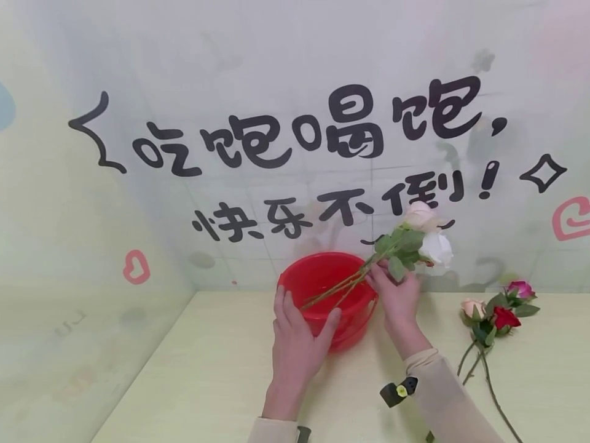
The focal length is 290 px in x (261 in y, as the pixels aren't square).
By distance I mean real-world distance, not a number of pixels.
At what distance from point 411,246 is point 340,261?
0.581ft

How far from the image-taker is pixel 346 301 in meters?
0.566

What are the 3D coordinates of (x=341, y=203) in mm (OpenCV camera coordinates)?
(93, -39, 585)

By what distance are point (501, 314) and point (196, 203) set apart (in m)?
0.670

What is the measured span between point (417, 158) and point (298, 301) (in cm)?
38.3

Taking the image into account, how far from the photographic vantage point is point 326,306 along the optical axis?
57.8cm

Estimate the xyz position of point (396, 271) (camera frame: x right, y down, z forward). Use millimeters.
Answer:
(173, 95, 486)

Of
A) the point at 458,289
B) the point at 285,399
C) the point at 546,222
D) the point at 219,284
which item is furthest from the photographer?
the point at 219,284

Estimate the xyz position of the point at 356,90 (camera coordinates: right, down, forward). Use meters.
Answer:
(0.094, -0.224, 0.443)

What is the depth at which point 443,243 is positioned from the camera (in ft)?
1.525

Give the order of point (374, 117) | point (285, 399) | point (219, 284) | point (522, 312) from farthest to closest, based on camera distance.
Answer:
1. point (219, 284)
2. point (522, 312)
3. point (374, 117)
4. point (285, 399)

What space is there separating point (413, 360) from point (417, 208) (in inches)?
10.25

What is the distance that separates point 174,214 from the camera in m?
0.680

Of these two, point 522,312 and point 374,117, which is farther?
point 522,312

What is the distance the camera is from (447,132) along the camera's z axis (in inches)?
18.24

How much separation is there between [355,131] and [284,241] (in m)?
0.311

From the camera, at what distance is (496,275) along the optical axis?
628 mm

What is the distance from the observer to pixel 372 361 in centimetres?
57.5

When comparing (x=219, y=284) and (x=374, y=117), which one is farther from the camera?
(x=219, y=284)

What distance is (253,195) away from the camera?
0.596 m

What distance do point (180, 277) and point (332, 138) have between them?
548mm

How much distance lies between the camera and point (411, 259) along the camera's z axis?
1.708 ft

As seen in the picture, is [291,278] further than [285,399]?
Yes
